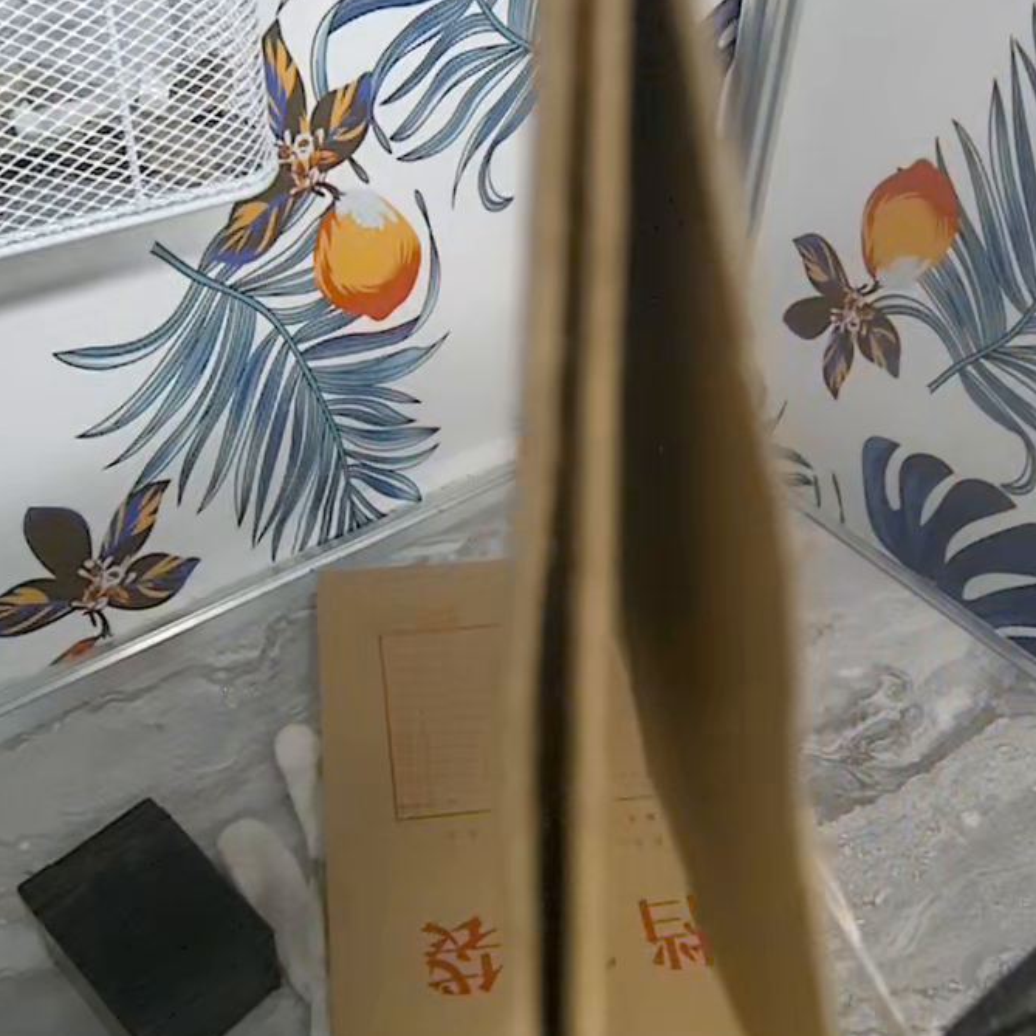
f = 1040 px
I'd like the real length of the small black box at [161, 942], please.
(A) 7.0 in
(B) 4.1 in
(B) 4.1 in
